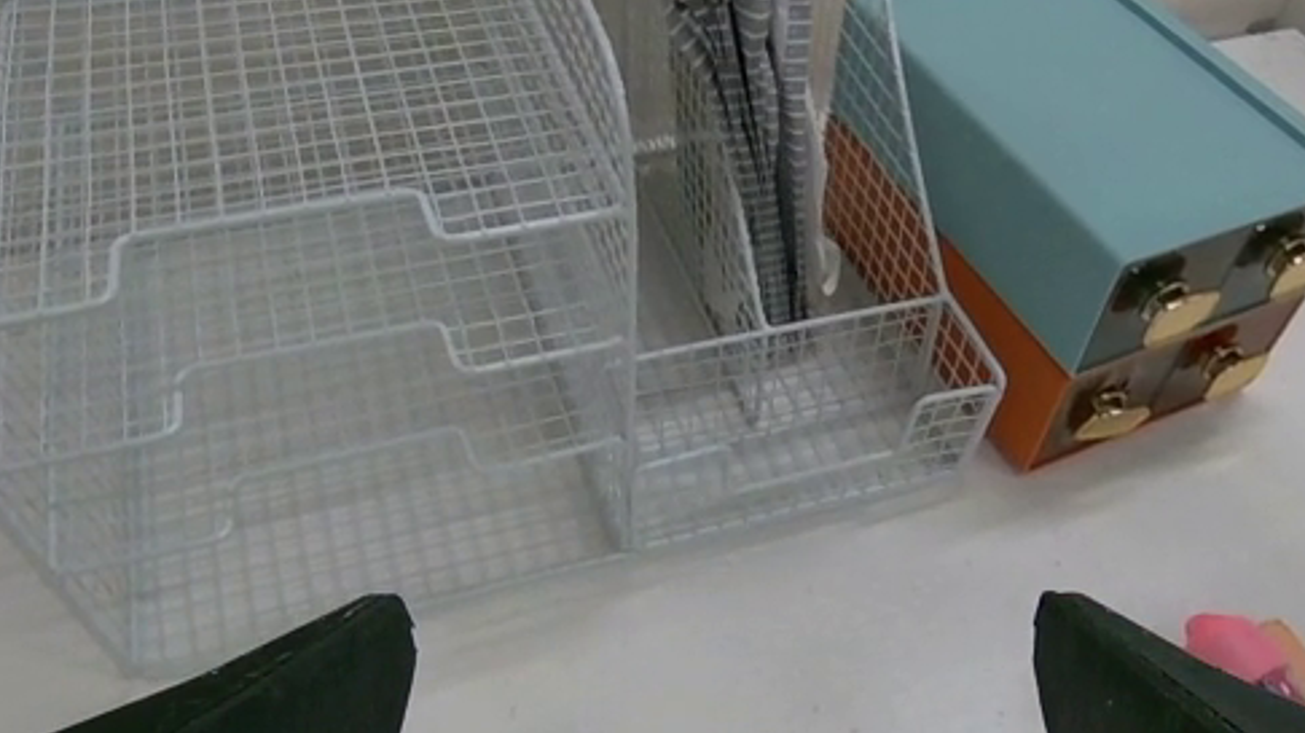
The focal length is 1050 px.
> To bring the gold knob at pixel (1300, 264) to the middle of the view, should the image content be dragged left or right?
left
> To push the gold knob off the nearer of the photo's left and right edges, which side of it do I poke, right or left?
left
